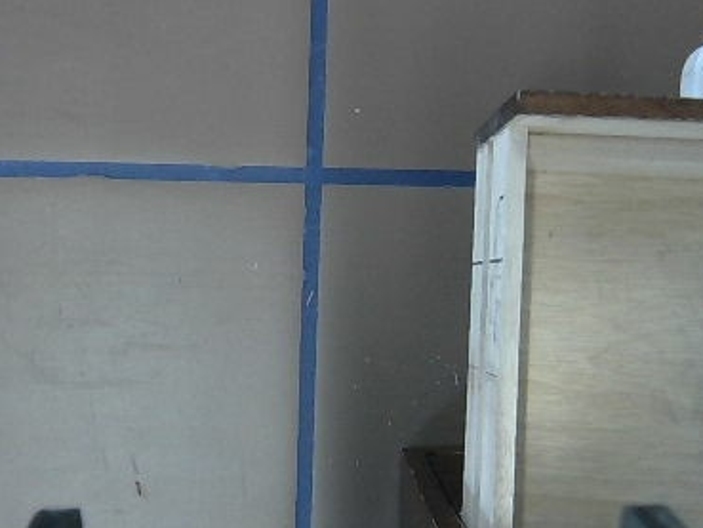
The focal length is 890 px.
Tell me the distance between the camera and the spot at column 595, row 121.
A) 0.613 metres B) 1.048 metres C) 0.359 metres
C
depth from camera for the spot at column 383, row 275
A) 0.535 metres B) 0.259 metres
A
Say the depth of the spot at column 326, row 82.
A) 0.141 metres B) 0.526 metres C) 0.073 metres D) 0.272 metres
B
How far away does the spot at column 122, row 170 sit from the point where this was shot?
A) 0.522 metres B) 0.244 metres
A
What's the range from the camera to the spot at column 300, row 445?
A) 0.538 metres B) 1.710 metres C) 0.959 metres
A
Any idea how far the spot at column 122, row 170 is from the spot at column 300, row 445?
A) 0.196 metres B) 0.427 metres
A
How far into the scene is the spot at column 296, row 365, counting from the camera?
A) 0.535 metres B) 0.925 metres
A
